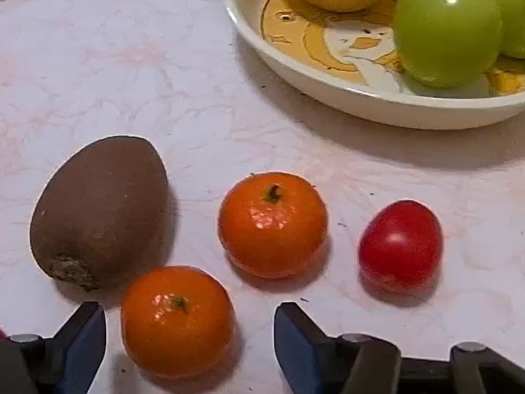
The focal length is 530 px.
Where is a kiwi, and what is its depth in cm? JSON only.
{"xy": [100, 212], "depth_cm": 18.0}
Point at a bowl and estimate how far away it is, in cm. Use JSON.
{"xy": [320, 94], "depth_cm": 21.8}
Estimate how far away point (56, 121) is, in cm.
26.8
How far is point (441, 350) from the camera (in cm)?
16.1
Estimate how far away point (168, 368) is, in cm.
15.7
